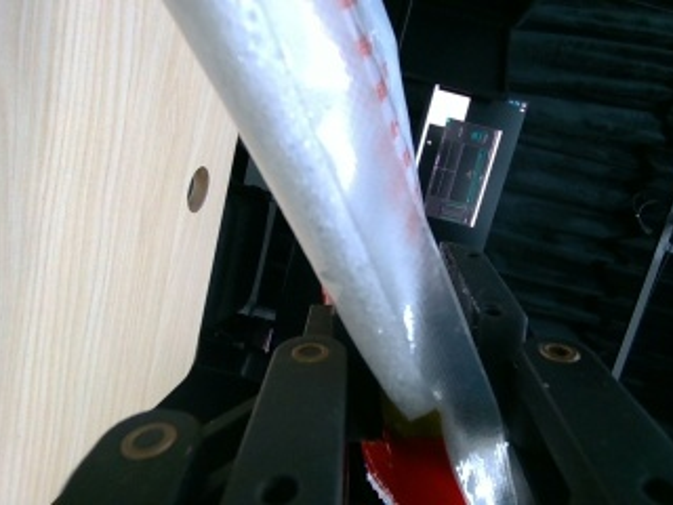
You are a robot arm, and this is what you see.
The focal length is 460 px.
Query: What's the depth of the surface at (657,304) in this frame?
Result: 1919 mm.
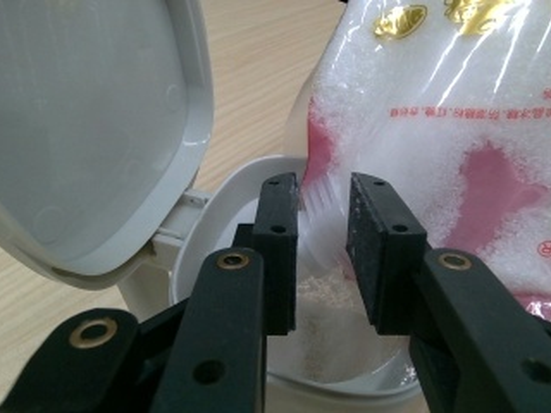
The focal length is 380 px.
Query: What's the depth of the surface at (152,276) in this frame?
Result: 101 mm.
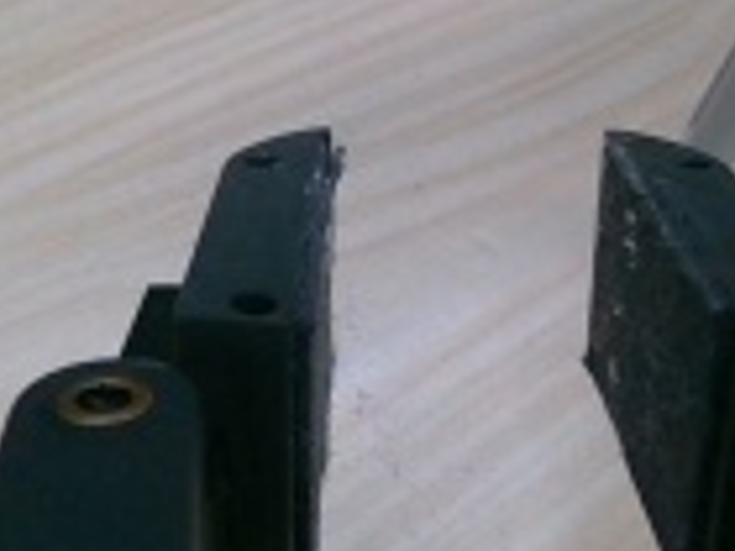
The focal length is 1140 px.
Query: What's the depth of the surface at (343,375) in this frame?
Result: 190 mm.
